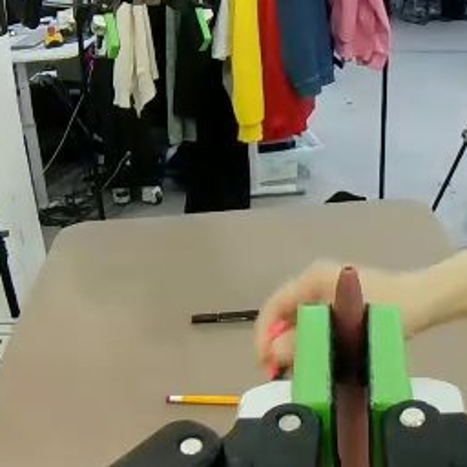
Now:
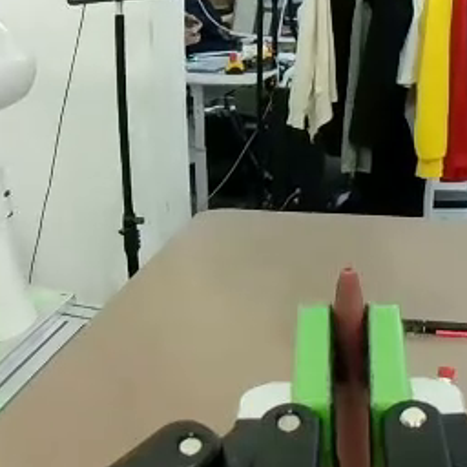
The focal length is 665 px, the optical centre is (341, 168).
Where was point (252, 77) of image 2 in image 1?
[73, 49]
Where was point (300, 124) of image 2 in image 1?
[126, 104]
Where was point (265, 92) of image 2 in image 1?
[87, 60]
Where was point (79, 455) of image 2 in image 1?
[38, 463]
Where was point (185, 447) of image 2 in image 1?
on the gripper
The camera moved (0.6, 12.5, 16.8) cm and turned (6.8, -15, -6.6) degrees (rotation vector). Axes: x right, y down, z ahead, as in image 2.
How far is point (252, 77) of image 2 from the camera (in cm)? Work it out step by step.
Same point in image 1: (73, 49)
Lens distortion: too large to triangulate
Estimated depth ≈ 308.3 cm
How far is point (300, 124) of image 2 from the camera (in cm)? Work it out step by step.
Same point in image 1: (126, 104)
Lens distortion: too large to triangulate
Estimated depth ≈ 190.8 cm
